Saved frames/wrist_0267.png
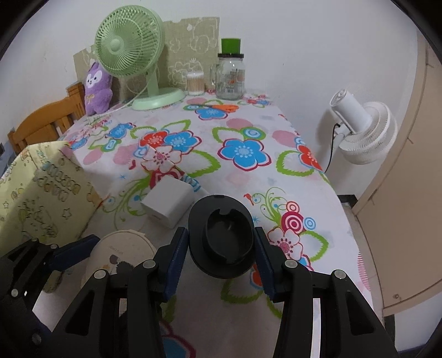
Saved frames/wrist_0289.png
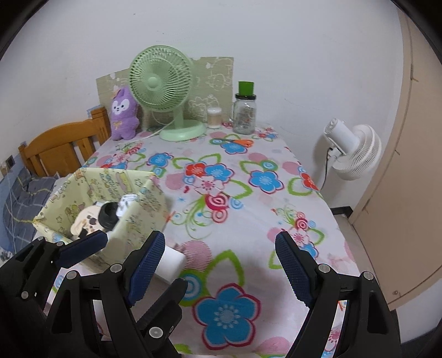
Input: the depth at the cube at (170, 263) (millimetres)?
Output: approx. 208 millimeters
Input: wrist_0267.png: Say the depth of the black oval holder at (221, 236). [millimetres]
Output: approx. 114 millimeters
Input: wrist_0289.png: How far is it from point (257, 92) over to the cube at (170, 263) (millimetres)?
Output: approx. 667 millimeters
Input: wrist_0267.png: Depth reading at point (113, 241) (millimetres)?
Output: approx. 122 millimeters
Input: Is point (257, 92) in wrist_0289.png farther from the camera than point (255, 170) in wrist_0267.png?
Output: yep
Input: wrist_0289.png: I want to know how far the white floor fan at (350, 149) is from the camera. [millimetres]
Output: approx. 548 millimeters
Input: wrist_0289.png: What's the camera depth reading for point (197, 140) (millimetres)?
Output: approx. 538 millimeters
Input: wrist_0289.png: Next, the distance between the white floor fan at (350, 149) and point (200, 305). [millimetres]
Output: approx. 759 millimeters
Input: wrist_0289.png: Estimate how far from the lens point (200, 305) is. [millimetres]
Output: approx. 182 millimeters
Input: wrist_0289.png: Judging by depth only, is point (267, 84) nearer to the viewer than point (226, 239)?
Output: nope
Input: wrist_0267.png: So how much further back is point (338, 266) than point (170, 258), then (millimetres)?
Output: approx. 49 millimeters
